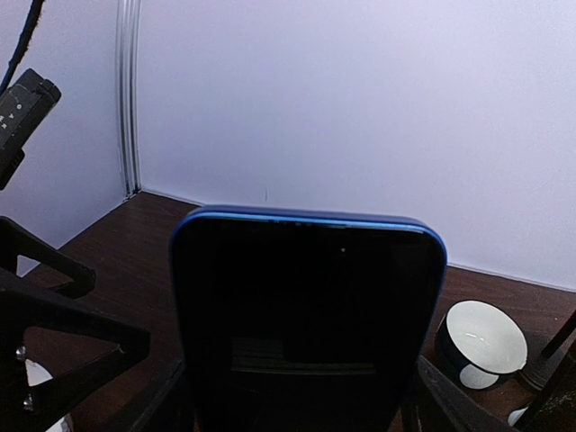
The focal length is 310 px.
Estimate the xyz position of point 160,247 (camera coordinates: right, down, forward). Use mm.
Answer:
(-202, 51, 437)

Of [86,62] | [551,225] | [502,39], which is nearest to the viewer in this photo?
[502,39]

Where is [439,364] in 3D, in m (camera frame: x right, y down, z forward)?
(0.162, 0.165, 0.281)

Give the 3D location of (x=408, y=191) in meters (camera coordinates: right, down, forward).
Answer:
(0.197, -0.038, 0.495)

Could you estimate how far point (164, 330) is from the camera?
30.8 cm

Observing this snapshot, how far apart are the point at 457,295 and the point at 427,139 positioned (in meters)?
0.255

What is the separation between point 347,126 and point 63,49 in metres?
0.495

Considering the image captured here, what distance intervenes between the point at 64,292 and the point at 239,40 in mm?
459

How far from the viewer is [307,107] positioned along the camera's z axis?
480 mm

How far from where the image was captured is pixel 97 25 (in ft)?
1.301

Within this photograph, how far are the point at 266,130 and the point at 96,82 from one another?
1.116 feet

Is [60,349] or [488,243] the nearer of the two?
[60,349]

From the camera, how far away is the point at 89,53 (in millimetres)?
405

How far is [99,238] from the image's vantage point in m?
0.426

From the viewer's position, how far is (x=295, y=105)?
0.483 m

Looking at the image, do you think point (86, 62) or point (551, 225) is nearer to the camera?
point (86, 62)

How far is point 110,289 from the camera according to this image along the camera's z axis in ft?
1.122

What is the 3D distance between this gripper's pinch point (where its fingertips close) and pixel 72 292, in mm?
167

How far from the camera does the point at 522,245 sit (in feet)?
1.559

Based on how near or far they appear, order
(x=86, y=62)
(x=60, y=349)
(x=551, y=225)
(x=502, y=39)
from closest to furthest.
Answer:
(x=60, y=349) < (x=502, y=39) < (x=86, y=62) < (x=551, y=225)

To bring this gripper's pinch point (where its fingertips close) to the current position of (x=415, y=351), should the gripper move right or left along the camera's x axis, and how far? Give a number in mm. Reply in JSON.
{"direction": "right", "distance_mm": 36}

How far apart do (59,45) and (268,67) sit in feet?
1.175

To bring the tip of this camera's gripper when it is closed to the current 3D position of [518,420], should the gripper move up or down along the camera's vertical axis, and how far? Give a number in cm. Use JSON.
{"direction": "down", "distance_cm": 5.2}

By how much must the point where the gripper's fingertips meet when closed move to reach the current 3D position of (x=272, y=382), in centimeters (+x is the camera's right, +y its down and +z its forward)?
(-0.8, -0.2, -0.8)

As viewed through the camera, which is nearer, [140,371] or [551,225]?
[140,371]

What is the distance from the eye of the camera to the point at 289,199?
554 millimetres

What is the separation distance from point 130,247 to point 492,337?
1.714 ft
